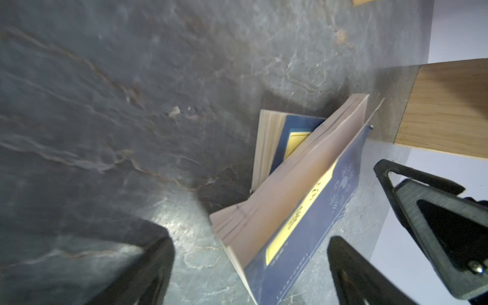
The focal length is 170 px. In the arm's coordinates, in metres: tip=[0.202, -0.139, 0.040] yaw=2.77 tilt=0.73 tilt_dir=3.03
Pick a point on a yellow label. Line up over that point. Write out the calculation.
Yellow label: at (272, 251)
Where the gripper would land: (215, 220)
Gap right in the picture ≈ 0.020 m
Gap up in the picture ≈ -0.013 m
Picture right, in the arm's axes = (cos(yaw), sin(yaw)) = (cos(2.77), sin(2.77)) = (-0.932, 0.363)
Picture up, in the arm's axes = (-sin(yaw), cos(yaw)) = (-0.363, -0.932)
Move = gap right * picture right + gap up * picture up = 0.020 * (-0.932, 0.363) + (-0.013) * (-0.363, -0.932) = (-0.014, 0.019) m
Target = tip + move = (0.202, -0.139) + (-0.014, 0.019) = (0.188, -0.120) m
Distance to move = sqrt((-0.014)^2 + 0.019^2) = 0.024 m
Lined up already (within 0.02 m)? 0.024 >= 0.02, so no
